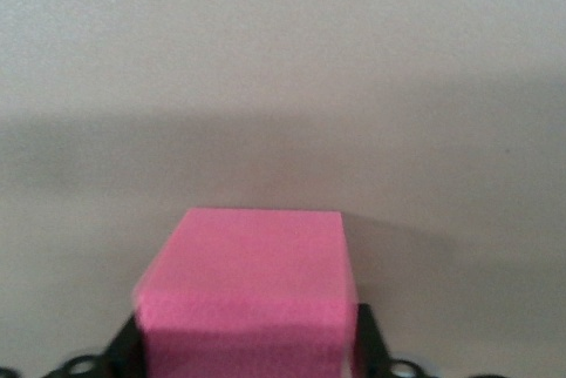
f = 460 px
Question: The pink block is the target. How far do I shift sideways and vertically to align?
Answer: left 0.0 centimetres; up 2.9 centimetres

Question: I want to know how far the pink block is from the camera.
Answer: 12.4 centimetres

